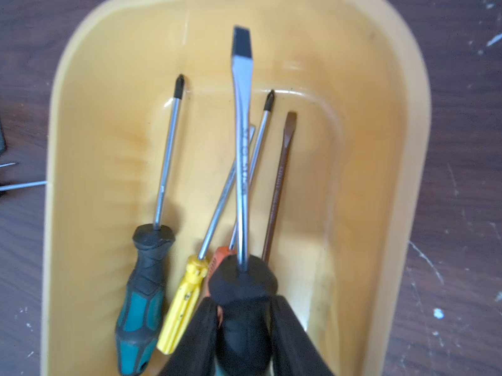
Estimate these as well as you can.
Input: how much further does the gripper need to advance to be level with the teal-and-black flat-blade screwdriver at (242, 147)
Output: Estimated 0.010 metres.
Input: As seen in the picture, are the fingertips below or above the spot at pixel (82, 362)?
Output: In the picture, the fingertips are above the spot at pixel (82, 362).
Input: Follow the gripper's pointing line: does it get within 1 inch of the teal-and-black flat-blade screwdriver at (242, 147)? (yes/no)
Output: no
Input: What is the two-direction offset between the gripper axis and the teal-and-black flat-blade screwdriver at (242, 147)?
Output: It's 0.002 metres to the right and 0.067 metres up in the gripper's frame.
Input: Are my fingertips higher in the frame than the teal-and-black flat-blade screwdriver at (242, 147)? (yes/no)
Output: No.
